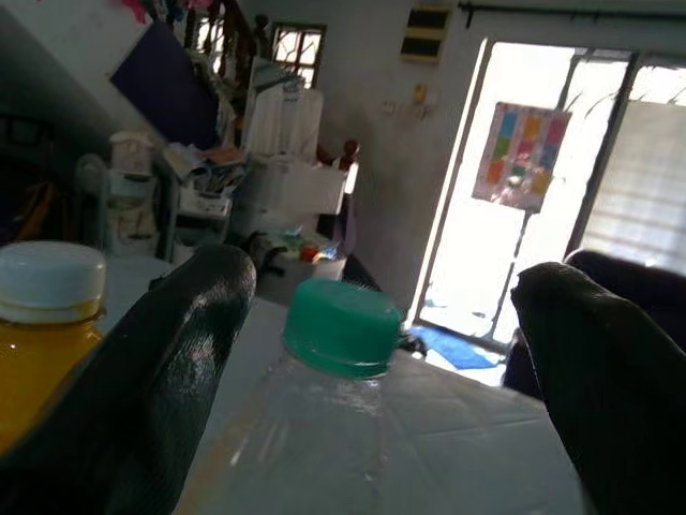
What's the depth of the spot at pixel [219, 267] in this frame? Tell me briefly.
About 0.086m.

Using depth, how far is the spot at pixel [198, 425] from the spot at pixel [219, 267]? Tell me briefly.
Just about 0.029m.

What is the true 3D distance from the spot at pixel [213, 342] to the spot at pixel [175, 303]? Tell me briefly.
Straight line: 0.011m.

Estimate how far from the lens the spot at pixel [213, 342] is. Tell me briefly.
0.075m.

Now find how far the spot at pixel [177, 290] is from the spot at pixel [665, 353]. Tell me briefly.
Around 0.077m, point to point.

